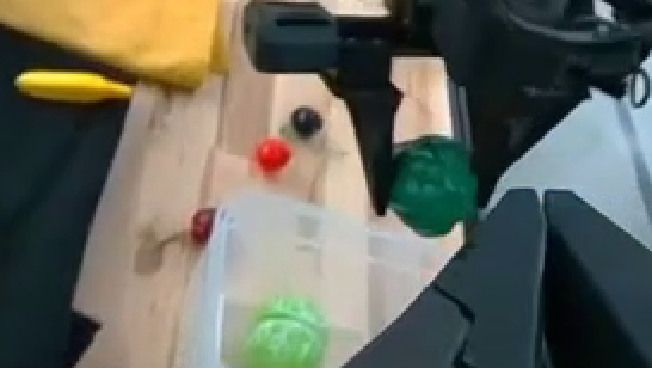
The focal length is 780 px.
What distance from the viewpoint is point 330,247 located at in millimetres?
501

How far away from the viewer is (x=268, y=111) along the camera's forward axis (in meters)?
0.638

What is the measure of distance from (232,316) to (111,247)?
84mm

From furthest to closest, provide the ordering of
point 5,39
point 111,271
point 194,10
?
point 194,10
point 5,39
point 111,271

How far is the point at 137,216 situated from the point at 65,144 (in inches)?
2.43

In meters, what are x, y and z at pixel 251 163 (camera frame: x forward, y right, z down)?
(0.597, -0.052, -0.016)

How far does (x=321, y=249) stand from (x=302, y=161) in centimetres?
13.7

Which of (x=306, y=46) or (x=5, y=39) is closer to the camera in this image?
(x=306, y=46)

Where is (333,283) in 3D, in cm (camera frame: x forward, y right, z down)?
(51.8, 0.7, 6.3)

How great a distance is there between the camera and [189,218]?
1.792ft

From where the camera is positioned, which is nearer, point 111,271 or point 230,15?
point 111,271

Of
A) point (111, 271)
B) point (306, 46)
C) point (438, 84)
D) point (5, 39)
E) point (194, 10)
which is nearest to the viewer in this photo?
point (306, 46)

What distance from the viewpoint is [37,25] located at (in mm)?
561

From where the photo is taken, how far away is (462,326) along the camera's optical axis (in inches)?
2.65

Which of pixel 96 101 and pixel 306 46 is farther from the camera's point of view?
pixel 96 101

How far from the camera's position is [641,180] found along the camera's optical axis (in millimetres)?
2554

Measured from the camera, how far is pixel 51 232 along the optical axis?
477 millimetres

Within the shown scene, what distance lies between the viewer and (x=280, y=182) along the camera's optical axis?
1.971 ft

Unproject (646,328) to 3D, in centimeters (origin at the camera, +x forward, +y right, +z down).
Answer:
(6.4, 2.7, 1.3)

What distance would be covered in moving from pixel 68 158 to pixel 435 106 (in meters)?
0.359

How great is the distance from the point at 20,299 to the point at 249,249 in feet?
0.407

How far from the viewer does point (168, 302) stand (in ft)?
1.657

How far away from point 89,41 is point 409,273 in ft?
0.903
